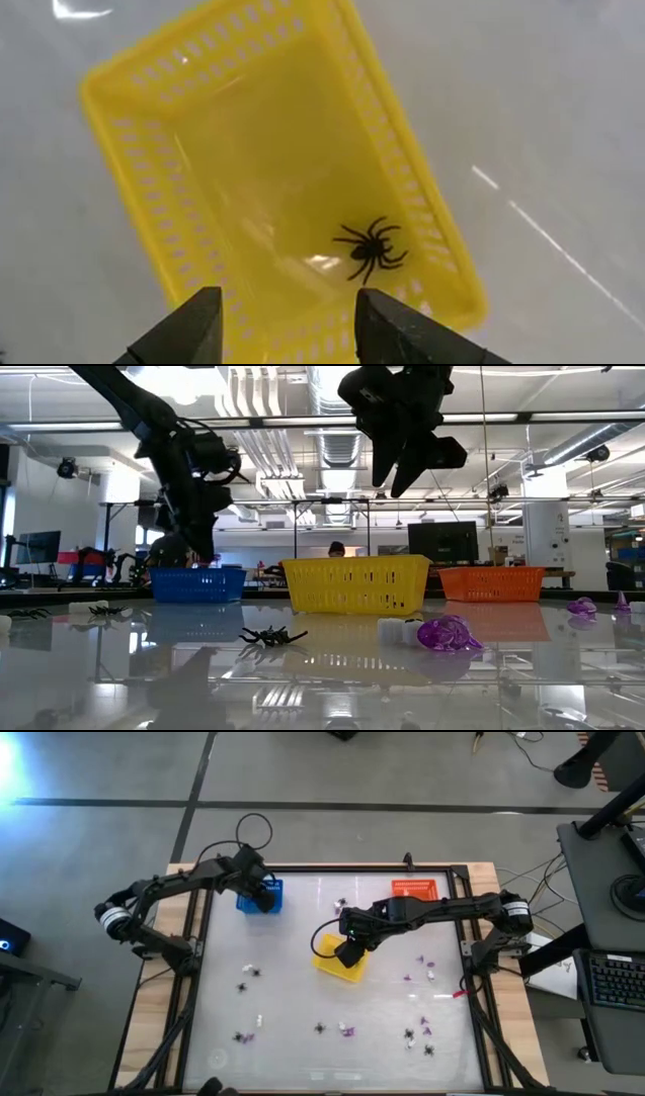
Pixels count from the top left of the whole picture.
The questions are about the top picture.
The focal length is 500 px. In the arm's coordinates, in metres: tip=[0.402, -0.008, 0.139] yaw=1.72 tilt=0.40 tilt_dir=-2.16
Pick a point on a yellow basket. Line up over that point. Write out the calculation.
Yellow basket: pixel (152, 99)
Spot straight below the gripper: (362, 247)
Error right in the image ≈ -0.095 m
Error up in the image ≈ 0.069 m
Image right, in the arm's axes = (cos(yaw), sin(yaw)) = (cos(1.72), sin(1.72)) = (-0.149, 0.989)
Image up, in the arm's axes = (-sin(yaw), cos(yaw)) = (-0.989, -0.149)
Move = error right × image right + error up × image up = -0.095 × (-0.149, 0.989) + 0.069 × (-0.989, -0.149) = (-0.054, -0.104) m
Goal = tip + move = (0.402, -0.008) + (-0.054, -0.104) = (0.348, -0.112) m
Distance to move = √((-0.054)² + (-0.104)²) = 0.117 m
Lined up already (within 0.02 m)? 0.117 ≥ 0.02, so no
